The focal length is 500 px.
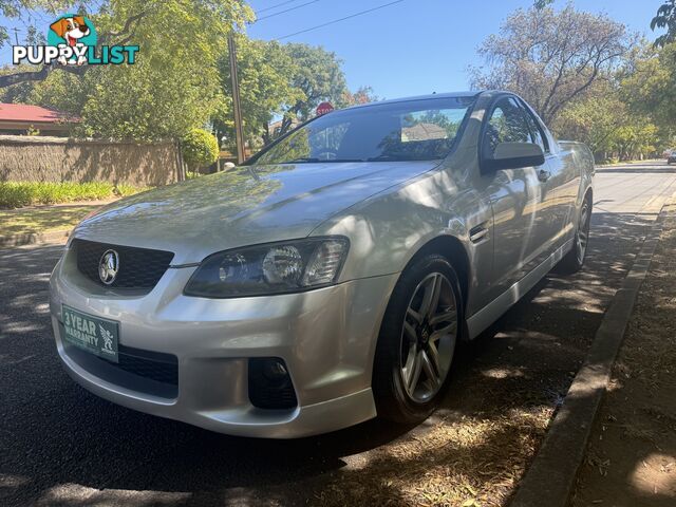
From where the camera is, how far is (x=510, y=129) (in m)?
3.62

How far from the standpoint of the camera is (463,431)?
228cm

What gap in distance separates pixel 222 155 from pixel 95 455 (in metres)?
34.9

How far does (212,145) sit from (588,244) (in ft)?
61.9

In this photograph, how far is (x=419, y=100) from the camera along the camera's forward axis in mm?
3527

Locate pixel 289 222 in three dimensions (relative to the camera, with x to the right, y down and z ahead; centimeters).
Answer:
(-19, -12, 194)

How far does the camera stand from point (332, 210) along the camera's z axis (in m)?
2.00

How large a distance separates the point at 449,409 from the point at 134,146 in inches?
698

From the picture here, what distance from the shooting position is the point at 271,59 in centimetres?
3938

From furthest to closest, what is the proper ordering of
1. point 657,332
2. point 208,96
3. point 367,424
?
point 208,96 > point 657,332 > point 367,424

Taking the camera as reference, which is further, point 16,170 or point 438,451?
point 16,170

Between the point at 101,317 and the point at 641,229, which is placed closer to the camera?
the point at 101,317

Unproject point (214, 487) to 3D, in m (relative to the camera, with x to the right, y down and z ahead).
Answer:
(-0.47, 0.90, 1.91)

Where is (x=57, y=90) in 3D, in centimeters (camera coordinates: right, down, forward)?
(-1403, -817, 2495)

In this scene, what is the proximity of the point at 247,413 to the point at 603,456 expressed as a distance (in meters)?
1.46

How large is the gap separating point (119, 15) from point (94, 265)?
1316 centimetres

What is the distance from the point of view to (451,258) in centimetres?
249

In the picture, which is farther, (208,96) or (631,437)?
(208,96)

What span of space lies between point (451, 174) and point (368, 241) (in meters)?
0.86

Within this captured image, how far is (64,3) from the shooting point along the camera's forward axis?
12984mm

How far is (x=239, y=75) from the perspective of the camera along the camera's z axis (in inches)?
1323

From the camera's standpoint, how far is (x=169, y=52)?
13.4m

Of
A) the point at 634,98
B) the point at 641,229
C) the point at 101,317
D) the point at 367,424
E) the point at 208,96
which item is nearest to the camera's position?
the point at 101,317
